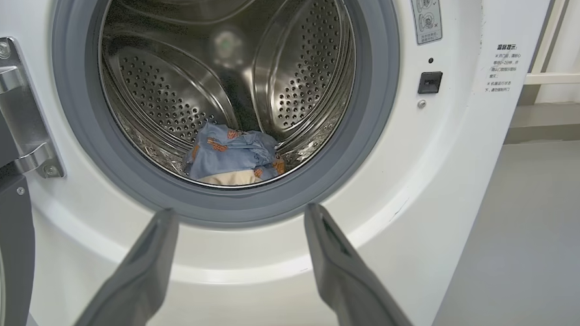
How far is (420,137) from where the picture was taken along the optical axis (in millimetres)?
359

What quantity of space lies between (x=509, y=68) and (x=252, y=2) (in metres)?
0.40

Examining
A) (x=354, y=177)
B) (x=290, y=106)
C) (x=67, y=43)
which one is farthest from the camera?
(x=290, y=106)

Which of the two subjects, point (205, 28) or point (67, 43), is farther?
point (205, 28)

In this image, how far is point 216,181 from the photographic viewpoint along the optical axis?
476 mm

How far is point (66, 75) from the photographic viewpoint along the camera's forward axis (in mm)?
252

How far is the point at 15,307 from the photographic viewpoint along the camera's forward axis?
23.9 centimetres

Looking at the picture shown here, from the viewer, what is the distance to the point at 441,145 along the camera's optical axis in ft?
1.18

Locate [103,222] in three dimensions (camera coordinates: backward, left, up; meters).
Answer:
(-0.329, 0.209, -0.067)

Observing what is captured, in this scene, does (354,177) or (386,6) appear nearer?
(386,6)

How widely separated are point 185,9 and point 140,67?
0.424 feet

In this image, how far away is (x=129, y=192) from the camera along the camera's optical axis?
32.1 cm

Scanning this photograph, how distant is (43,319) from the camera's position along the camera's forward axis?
37.2 centimetres

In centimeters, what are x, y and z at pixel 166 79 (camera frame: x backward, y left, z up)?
(-56.5, 23.1, 15.6)

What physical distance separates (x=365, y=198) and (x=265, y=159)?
191 millimetres

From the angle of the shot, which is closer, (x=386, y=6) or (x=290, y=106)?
(x=386, y=6)

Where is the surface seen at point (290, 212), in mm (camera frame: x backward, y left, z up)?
(-380, 1, -59)

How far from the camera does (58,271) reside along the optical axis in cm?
33.3

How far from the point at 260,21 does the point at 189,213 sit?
39.0 cm

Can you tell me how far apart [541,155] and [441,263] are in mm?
1074

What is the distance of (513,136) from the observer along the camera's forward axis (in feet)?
4.35

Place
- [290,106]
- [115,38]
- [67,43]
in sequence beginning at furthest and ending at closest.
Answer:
[290,106] → [115,38] → [67,43]

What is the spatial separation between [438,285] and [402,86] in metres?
0.29
